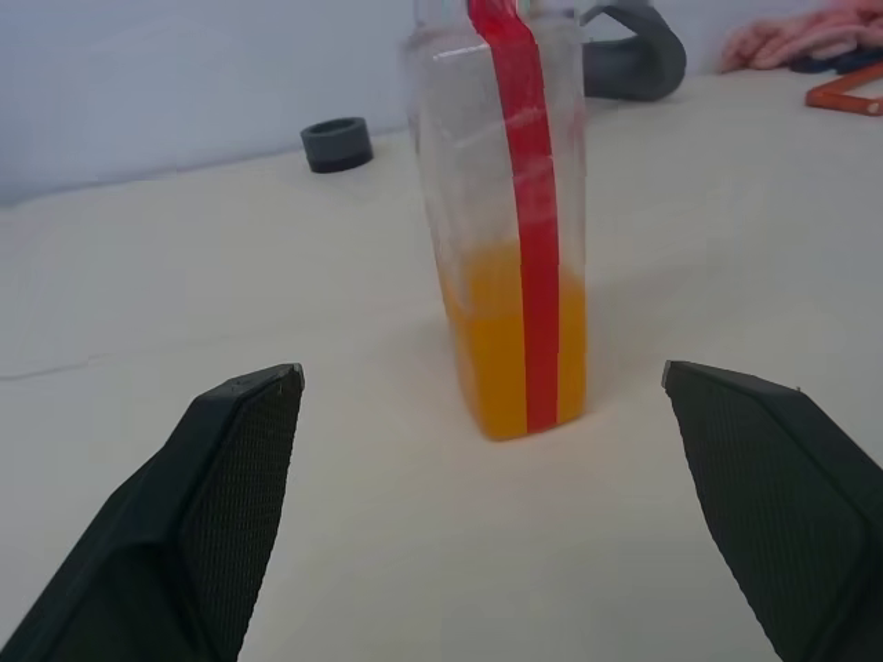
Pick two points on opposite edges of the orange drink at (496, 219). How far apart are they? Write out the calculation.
True size: about 4.8 cm
Endpoints: (429, 222), (584, 216)
Size in pixels = sqrt((584 - 429)^2 + (222 - 216)^2) = 155 px
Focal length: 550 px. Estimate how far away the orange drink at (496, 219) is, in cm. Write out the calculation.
Depth = focal length * true size / size in pixels = 550 * 4.8 / 155 = 17.0 cm
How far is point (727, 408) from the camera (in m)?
0.083
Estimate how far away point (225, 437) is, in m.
0.069
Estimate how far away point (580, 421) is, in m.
0.220
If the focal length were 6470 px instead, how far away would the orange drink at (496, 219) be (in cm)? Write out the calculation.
Depth = focal length * true size / size in pixels = 6470 * 4.8 / 155 = 200.4 cm
